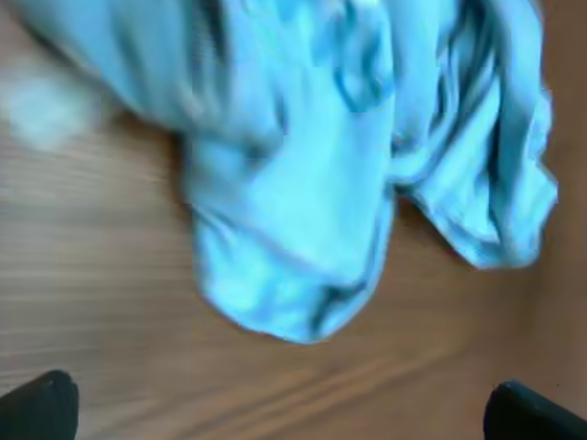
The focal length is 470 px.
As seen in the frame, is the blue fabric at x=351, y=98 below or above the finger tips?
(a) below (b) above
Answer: b
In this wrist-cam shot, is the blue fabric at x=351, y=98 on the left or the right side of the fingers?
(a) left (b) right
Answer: b
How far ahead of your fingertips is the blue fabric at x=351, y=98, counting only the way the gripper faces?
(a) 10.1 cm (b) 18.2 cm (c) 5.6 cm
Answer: b
